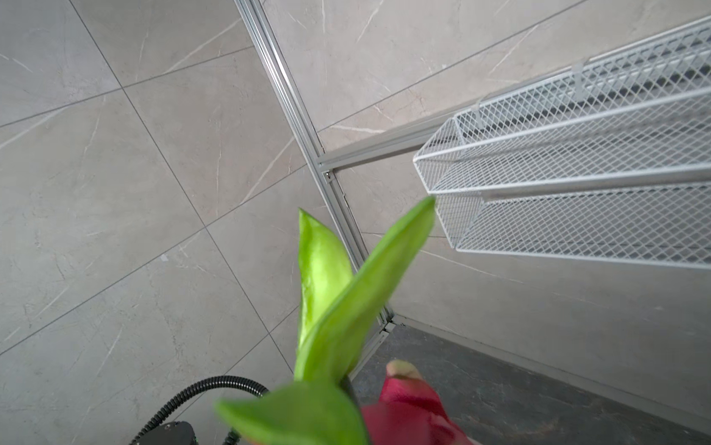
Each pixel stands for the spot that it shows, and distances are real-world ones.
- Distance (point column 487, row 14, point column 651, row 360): 44.7 cm
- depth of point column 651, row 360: 40.3 cm
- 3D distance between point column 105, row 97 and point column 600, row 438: 84.9 cm
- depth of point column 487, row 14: 33.6 cm
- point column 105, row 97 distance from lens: 41.9 cm
